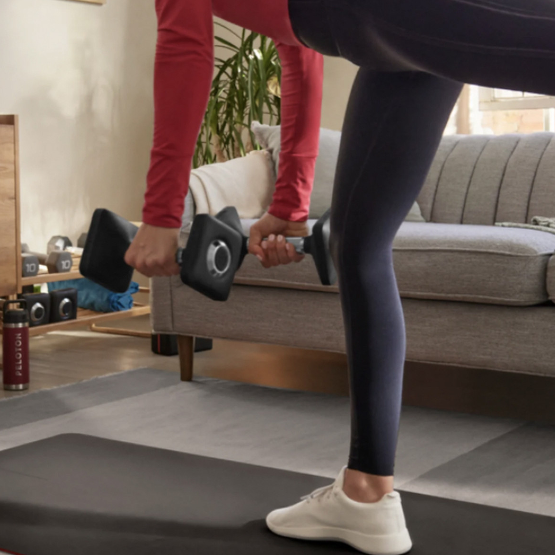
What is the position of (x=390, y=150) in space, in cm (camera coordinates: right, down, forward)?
(17, -19, 162)

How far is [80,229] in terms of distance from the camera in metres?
4.53

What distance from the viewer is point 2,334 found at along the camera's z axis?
324cm

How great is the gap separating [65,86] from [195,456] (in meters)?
2.44

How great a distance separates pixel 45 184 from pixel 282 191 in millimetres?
2660

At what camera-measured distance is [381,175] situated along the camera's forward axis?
1.63 meters

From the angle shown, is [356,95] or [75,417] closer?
[356,95]

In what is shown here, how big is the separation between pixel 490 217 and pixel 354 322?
1885 millimetres

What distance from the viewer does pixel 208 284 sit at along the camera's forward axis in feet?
5.51

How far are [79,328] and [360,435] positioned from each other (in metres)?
2.44

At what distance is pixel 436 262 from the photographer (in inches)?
111

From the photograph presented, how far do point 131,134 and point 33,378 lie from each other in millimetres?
1720

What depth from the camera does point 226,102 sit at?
4.58 meters

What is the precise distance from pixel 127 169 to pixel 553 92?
3701 mm

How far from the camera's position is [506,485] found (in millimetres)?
2281

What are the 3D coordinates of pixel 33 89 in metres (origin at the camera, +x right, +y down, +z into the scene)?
(-0.97, -0.75, 4.25)

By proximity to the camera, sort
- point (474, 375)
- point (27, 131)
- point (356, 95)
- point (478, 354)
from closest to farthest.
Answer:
point (356, 95), point (478, 354), point (474, 375), point (27, 131)

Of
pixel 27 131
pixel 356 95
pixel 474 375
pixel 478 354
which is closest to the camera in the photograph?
pixel 356 95

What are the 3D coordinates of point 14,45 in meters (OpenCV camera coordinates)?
(-1.03, -0.91, 4.14)

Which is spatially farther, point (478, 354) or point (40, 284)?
point (40, 284)

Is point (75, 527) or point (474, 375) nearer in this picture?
point (75, 527)

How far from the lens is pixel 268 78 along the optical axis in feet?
14.7

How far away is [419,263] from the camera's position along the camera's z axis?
2.85m
